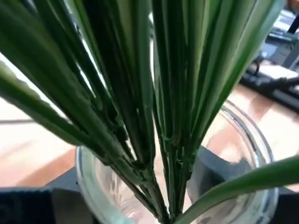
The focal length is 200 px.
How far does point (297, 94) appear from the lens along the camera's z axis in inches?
21.20

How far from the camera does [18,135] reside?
386 mm

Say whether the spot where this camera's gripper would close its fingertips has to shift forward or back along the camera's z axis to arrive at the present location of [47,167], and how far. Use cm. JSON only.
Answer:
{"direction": "forward", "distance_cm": 23.8}

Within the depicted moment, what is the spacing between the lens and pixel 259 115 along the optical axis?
0.504 m

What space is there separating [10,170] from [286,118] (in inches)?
23.83

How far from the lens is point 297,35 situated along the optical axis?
2.307 m

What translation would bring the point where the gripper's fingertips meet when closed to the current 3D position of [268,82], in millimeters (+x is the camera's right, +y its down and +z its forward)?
(301, -96, 427)

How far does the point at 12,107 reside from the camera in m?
0.435

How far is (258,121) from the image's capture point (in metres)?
0.489

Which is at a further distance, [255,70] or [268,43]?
[268,43]

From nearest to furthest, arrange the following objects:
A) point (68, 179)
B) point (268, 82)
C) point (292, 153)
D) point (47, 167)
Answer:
point (68, 179), point (47, 167), point (292, 153), point (268, 82)

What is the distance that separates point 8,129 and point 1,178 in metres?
0.109

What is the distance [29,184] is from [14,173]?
0.125 ft

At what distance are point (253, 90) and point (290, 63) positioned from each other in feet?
3.659

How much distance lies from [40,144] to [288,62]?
63.49 inches

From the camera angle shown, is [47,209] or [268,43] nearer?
[47,209]

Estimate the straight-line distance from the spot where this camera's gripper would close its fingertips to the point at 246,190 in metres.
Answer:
0.055

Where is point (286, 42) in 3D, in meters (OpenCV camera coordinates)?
(1.440, -0.737, 2.202)

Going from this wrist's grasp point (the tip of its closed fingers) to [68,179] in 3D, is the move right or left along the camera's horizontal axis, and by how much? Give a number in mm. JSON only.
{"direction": "left", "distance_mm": 28}

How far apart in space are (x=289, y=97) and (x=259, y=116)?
0.351 feet

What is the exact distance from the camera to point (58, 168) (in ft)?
1.149

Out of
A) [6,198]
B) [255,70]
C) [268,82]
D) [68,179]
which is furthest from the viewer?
[255,70]

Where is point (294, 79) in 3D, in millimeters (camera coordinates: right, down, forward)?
(340, -76, 491)

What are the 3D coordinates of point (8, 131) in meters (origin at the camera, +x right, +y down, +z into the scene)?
(-0.287, 0.040, 0.390)

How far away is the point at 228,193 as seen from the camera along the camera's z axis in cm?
6.8

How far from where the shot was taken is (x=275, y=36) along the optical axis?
7.252ft

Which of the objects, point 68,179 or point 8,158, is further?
point 8,158
